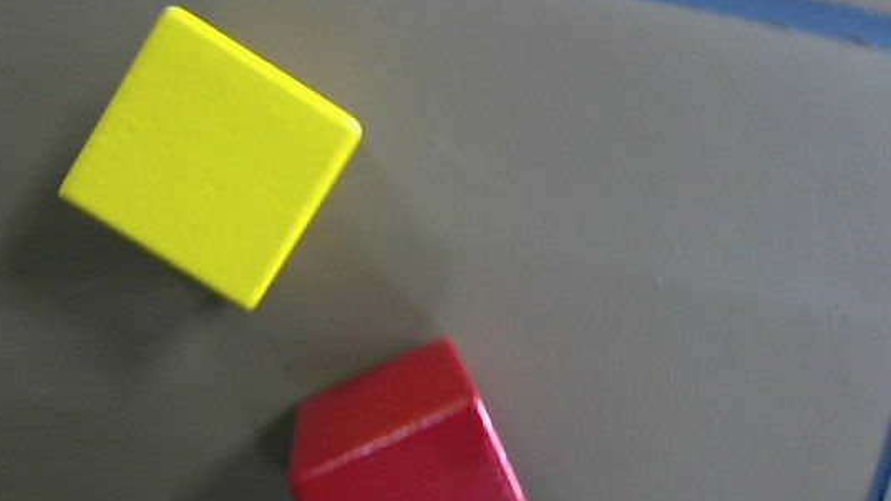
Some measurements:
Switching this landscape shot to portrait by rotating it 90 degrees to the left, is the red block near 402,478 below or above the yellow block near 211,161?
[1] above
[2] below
[1]

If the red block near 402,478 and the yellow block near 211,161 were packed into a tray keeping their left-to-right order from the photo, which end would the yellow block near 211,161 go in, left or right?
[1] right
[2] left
[2]

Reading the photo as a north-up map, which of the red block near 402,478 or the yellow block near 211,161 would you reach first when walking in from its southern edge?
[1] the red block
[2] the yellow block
[1]

